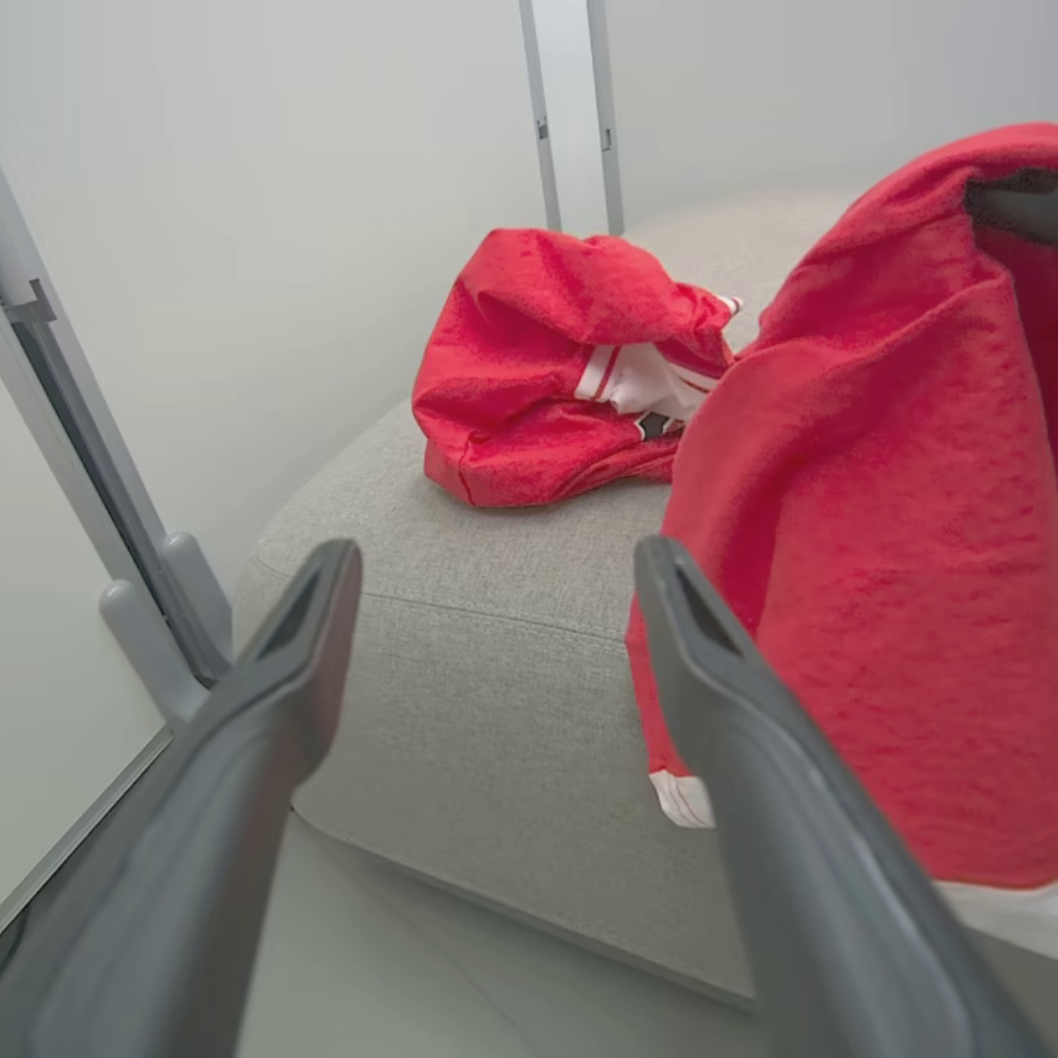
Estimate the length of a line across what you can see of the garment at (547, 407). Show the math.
Actual span ~ 15.5 cm
Opposite edges: (496, 505), (633, 245)
Span in pixels = sqrt((633 - 496)**2 + (505 - 245)**2) = 294 px
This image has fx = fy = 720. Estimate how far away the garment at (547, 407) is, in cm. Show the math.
Depth = focal length * actual span / span in pixels = 720 * 15.5 / 294 = 38.0 cm
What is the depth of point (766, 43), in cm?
114.4
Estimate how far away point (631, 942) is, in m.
0.408
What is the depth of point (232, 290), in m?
0.754
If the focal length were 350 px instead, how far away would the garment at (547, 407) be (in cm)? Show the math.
Depth = focal length * actual span / span in pixels = 350 * 15.5 / 294 = 18.5 cm
